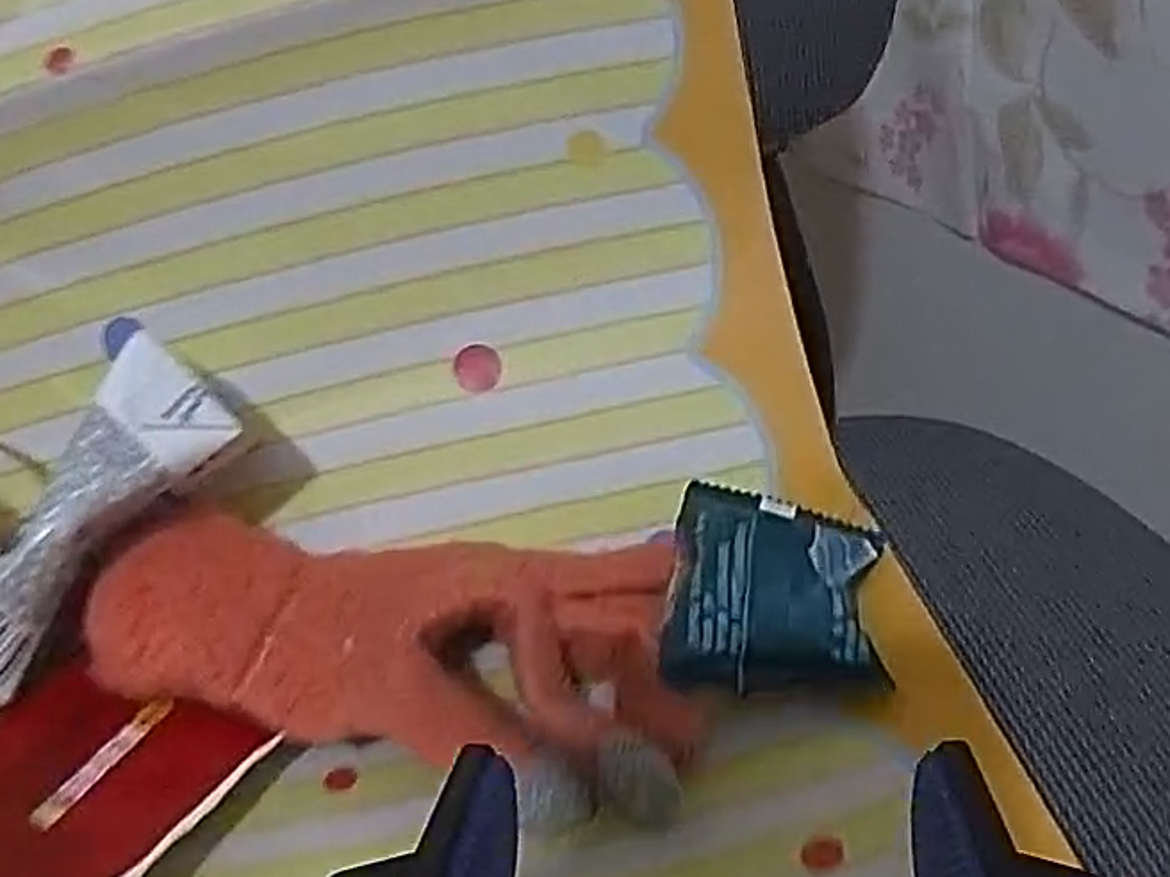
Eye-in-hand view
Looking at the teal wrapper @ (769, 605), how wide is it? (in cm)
4.6 centimetres
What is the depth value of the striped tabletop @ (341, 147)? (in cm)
31.3 centimetres.
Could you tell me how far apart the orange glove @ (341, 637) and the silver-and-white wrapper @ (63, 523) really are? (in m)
~0.080 metres
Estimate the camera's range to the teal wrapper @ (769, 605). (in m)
0.261 metres.
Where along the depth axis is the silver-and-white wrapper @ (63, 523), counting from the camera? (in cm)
Its depth is about 24.6 centimetres.
